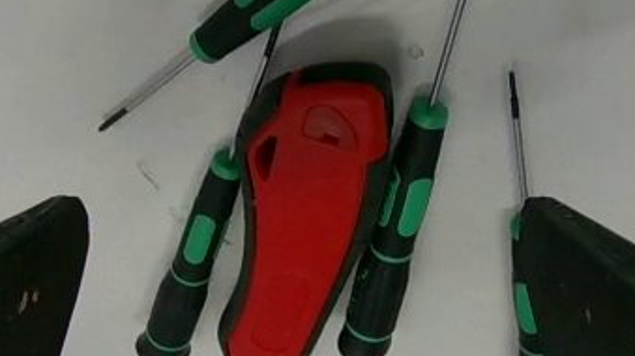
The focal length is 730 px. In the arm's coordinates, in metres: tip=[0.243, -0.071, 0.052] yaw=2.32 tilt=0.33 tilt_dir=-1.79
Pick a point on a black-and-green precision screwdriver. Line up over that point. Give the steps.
Black-and-green precision screwdriver: at (381, 285)
Spot straight below the gripper: (331, 119)
Gap right in the image ≈ 0.014 m
Gap up in the image ≈ -0.065 m
Image right, in the arm's axes = (cos(yaw), sin(yaw)) = (cos(2.32), sin(2.32)) = (-0.681, 0.732)
Image up, in the arm's axes = (-sin(yaw), cos(yaw)) = (-0.732, -0.681)
Move = gap right · image right + gap up · image up = 0.014 · (-0.681, 0.732) + (-0.065) · (-0.732, -0.681) = (0.038, 0.055) m
Goal = tip + move = (0.243, -0.071) + (0.038, 0.055) = (0.281, -0.016) m
Length of the move = √(0.038² + 0.055²) = 0.067 m
Lined up to begin with (within 0.02 m)? 0.067 ≥ 0.02, so no
